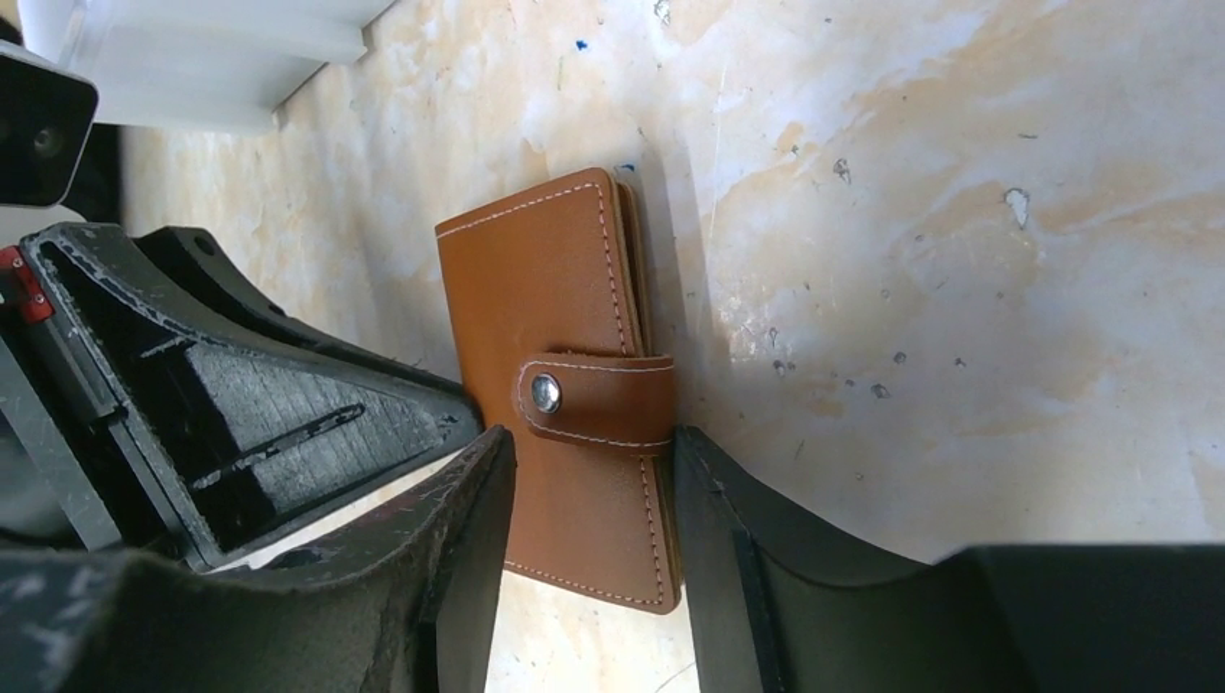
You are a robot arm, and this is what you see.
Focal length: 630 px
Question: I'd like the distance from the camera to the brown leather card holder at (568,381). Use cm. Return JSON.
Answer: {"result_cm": 15.0}

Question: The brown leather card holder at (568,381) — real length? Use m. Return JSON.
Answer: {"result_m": 0.107}

